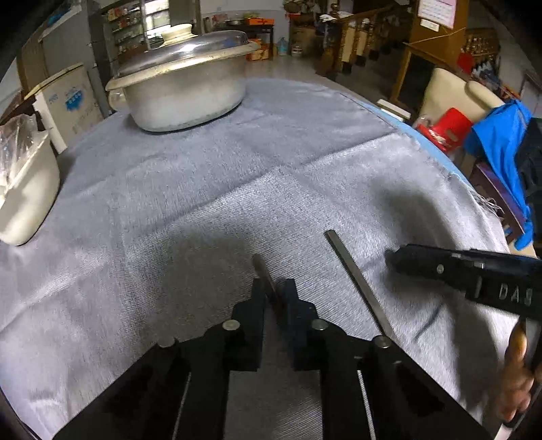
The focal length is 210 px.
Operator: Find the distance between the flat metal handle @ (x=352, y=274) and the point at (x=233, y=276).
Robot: 8.1 cm
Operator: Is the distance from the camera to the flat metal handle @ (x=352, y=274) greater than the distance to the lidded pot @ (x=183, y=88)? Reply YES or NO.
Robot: NO
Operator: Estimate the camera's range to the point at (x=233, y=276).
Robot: 13.2 cm
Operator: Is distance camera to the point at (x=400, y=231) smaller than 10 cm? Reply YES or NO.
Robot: NO
